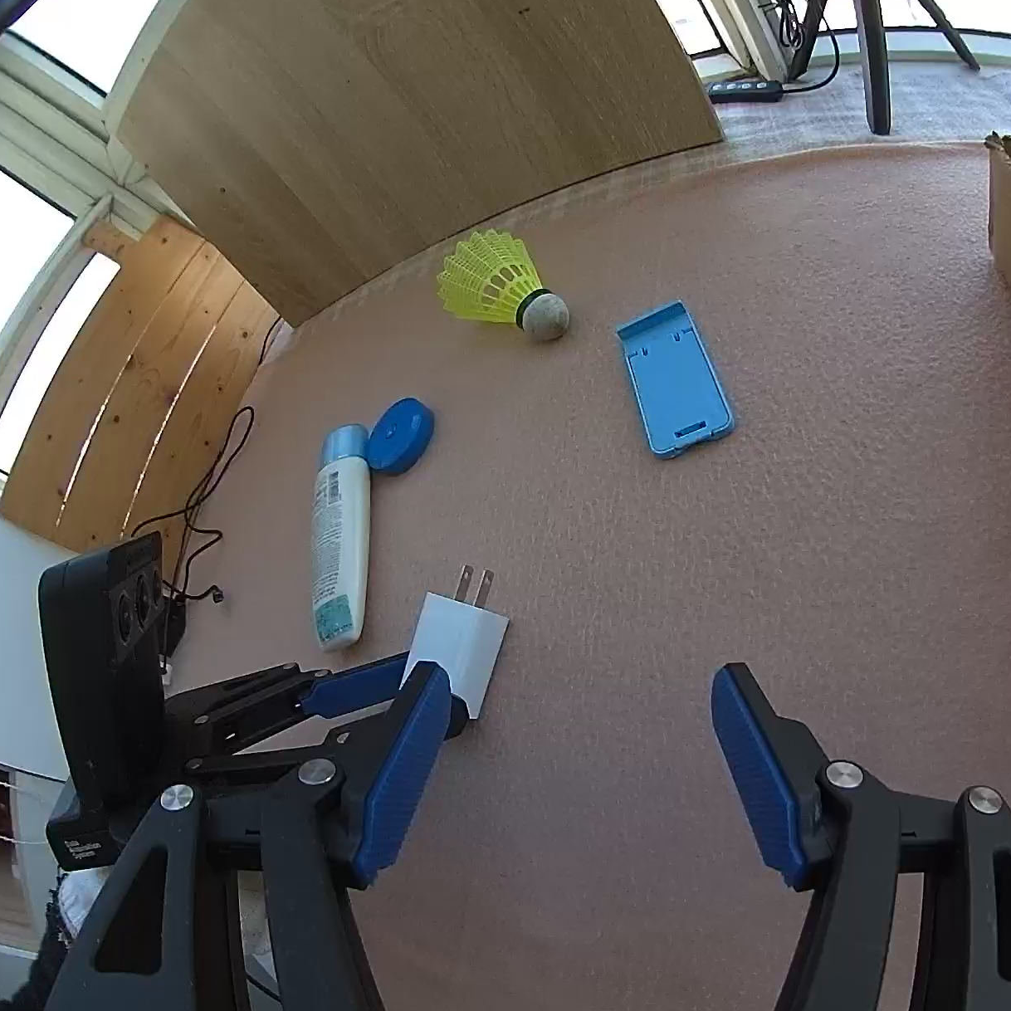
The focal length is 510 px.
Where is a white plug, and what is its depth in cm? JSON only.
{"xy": [458, 635], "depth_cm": 20.3}
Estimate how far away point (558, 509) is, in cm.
22.6
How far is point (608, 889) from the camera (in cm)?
15.4
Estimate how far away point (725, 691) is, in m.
0.103
